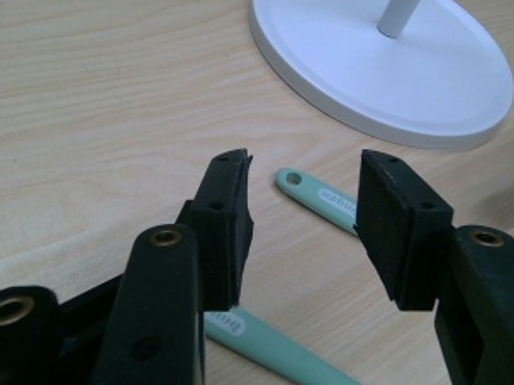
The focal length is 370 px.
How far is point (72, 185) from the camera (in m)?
0.160
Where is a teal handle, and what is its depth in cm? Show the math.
Pixel: (323, 199)
Endpoints: (313, 208), (327, 185)
Size in pixels = sqrt((327 - 313)**2 + (208 - 185)**2) = 27 px
Real size ~ 1.4 cm
Depth = focal length * real size / size in pixels = 370 * 1.4 / 27 = 19.2 cm
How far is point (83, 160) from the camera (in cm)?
16.8
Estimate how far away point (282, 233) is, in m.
0.173
